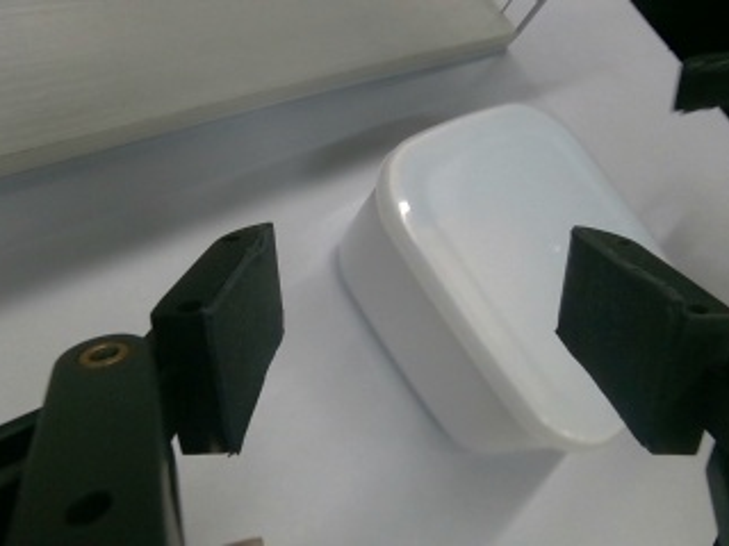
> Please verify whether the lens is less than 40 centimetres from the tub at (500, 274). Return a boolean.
True
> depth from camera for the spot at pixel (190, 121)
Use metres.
0.219 metres
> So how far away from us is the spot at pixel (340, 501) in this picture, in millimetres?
178 millimetres
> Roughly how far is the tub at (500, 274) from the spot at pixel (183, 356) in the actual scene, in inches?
4.7 inches
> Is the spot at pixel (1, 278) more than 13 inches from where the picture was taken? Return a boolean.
False
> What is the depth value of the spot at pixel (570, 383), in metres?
0.158 metres
